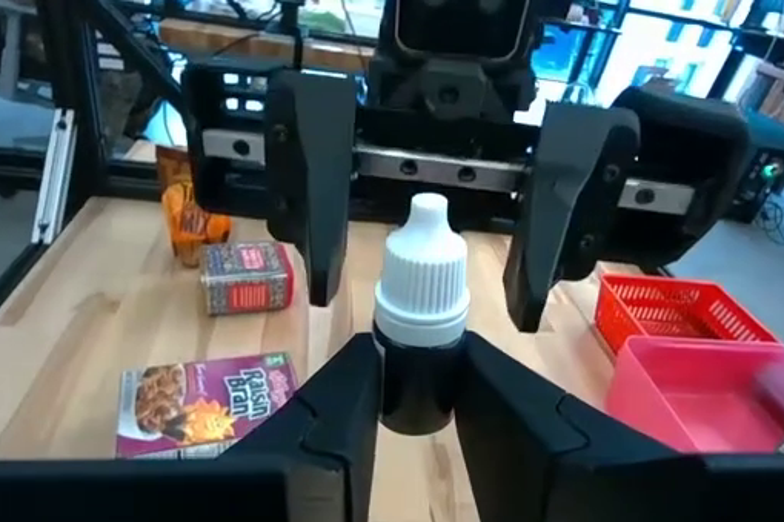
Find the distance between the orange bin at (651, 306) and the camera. 22.5 in.
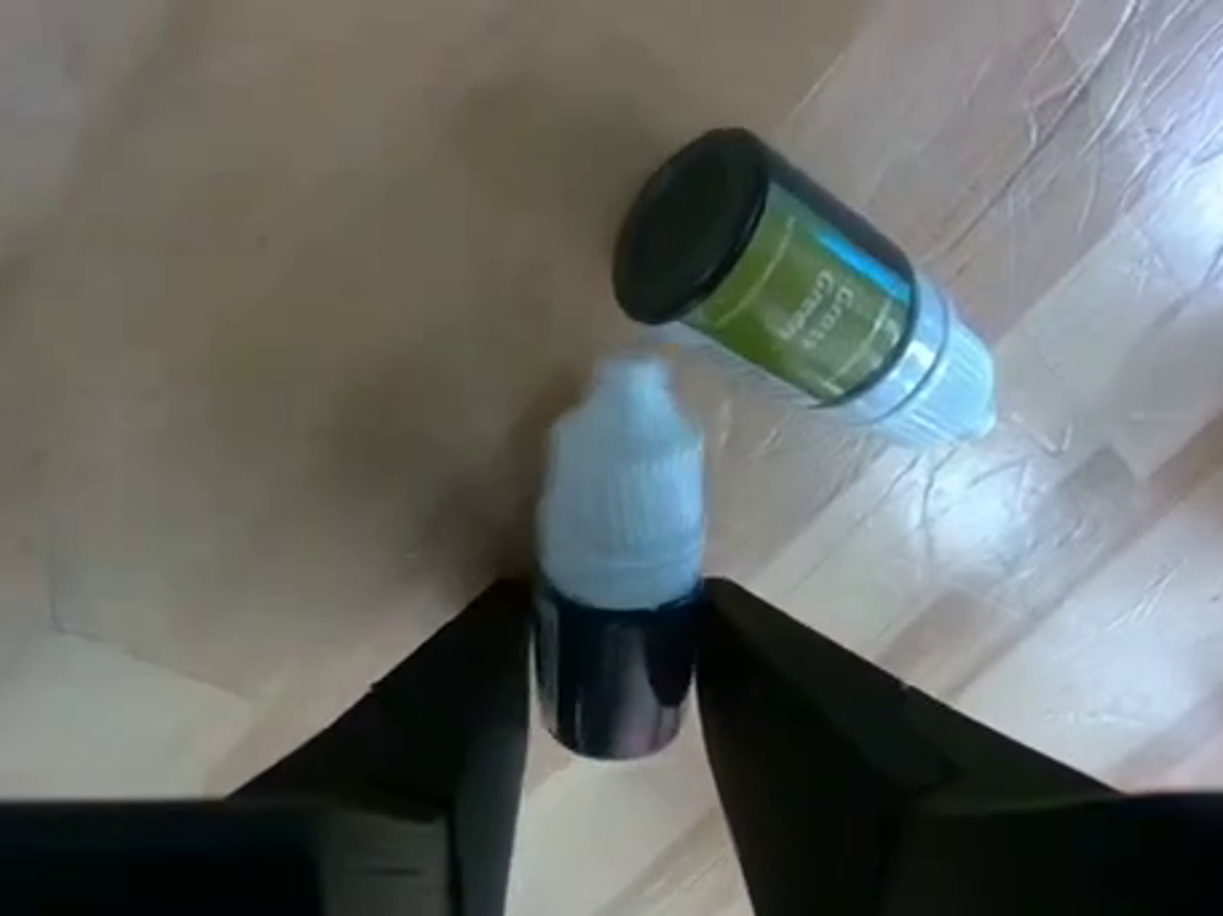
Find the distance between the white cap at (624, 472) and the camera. 3.4 in.
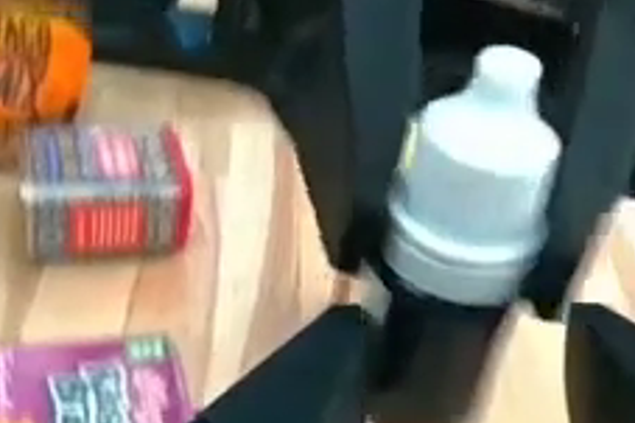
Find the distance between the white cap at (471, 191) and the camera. 3.5 in.
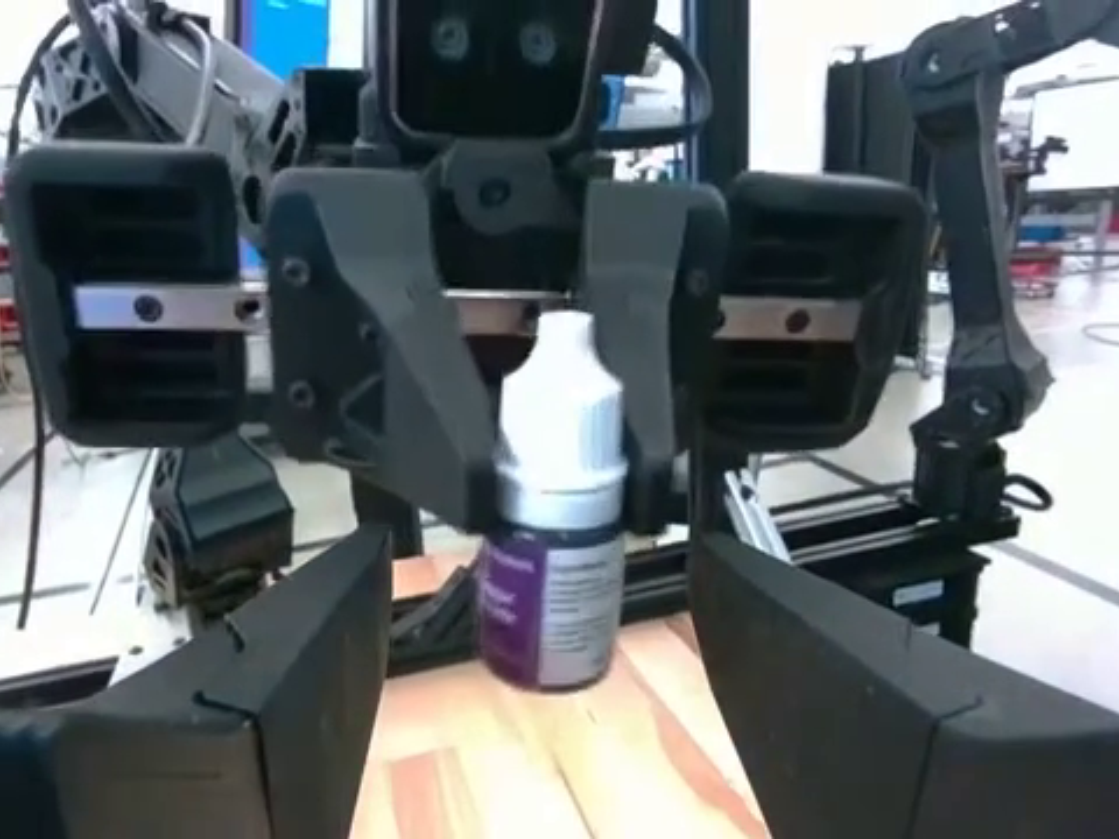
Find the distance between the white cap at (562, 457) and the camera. 3.5 in.
